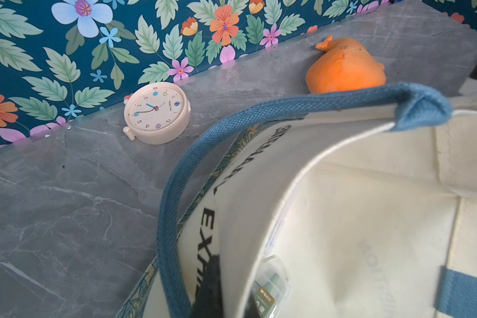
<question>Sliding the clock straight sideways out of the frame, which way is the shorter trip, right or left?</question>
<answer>left</answer>
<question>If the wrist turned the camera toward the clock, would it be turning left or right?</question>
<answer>left</answer>
